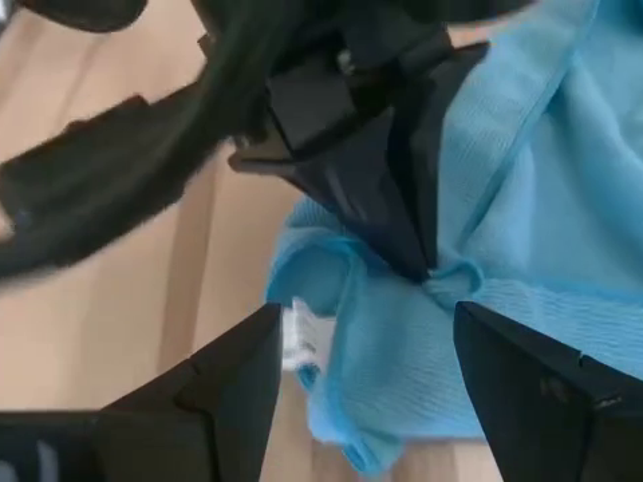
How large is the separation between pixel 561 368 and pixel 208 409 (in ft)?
0.177

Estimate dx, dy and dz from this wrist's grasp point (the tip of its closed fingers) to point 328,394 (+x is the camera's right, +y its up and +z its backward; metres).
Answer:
(-0.009, -0.028, -0.025)

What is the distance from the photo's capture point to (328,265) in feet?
0.535

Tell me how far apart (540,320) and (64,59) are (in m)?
0.276

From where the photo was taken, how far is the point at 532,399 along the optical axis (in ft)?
0.237

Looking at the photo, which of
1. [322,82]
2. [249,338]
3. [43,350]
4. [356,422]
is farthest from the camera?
[43,350]

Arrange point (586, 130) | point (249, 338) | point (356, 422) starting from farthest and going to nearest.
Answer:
point (586, 130), point (356, 422), point (249, 338)

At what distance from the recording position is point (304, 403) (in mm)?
147

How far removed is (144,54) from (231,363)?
0.767ft

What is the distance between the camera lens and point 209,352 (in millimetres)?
76

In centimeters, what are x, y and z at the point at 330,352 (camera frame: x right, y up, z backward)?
(0.3, -3.7, -14.4)

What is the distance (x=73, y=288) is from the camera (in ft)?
0.563

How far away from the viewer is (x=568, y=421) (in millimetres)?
63

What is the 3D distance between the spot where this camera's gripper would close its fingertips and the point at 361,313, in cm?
4.8

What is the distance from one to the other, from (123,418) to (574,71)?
0.245 m

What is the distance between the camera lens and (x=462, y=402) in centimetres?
13.5

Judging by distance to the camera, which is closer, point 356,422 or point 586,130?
point 356,422

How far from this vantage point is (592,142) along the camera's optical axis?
0.620 feet

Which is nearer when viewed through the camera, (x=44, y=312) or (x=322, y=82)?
(x=322, y=82)

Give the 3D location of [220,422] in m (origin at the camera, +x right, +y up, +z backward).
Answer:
(-0.014, -0.026, -0.062)

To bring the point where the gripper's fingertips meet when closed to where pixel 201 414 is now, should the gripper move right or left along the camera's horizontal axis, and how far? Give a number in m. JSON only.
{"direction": "left", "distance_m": 0.027}

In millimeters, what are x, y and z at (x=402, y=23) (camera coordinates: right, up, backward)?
(21, 56, -112)

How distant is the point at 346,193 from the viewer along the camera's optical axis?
129mm

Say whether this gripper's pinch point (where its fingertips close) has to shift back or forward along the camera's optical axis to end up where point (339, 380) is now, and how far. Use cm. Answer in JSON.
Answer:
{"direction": "forward", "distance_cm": 3.1}

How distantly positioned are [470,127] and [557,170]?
0.043 metres

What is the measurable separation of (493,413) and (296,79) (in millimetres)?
85

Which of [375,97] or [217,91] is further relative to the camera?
[375,97]
